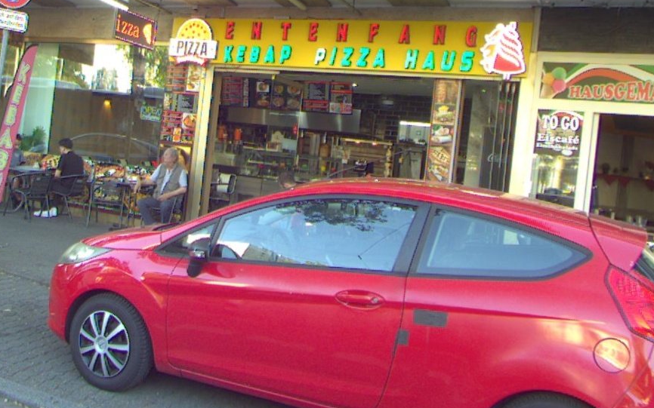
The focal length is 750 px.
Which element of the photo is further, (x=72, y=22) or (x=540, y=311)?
(x=72, y=22)

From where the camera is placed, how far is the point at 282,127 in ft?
50.9

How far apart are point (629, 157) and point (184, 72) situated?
7.96 metres

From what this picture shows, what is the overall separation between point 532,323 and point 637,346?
17.1 inches

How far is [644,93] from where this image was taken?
29.5 ft

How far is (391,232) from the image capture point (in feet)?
14.0

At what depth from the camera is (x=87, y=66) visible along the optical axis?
1293 cm

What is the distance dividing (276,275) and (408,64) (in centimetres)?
608

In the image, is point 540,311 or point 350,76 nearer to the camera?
point 540,311

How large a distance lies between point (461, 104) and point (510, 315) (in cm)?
629

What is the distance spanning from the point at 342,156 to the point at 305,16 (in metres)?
4.10

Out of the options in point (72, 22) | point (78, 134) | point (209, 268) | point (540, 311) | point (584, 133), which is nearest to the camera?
point (540, 311)

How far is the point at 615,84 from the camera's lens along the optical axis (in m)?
9.05

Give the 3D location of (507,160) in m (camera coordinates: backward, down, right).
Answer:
(-9.47, -0.53, 2.10)

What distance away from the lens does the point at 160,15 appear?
36.1 feet

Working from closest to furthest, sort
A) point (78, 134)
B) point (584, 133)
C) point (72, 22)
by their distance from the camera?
point (584, 133) → point (72, 22) → point (78, 134)

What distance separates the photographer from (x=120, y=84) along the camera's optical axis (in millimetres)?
11584

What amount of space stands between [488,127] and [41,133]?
24.0ft

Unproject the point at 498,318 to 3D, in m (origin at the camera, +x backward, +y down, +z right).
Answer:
(-3.83, 0.52, 0.80)

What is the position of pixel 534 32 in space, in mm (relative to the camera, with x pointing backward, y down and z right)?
(-9331, -1976, 2395)

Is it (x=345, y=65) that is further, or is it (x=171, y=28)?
(x=171, y=28)

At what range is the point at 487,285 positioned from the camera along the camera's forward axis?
3.91 metres

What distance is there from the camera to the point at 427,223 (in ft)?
13.4
